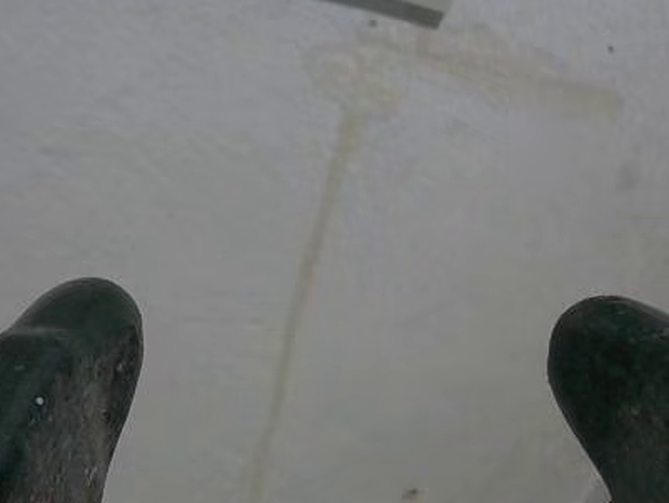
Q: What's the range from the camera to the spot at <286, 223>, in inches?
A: 16.6 inches
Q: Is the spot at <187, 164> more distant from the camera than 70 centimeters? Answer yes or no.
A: no
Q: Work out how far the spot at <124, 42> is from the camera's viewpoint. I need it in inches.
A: 14.0 inches
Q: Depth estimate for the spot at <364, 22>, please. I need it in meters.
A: 0.363 meters
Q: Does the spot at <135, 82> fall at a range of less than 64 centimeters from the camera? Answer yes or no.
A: yes
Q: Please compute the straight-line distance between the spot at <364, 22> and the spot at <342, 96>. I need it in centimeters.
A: 4.1 centimeters
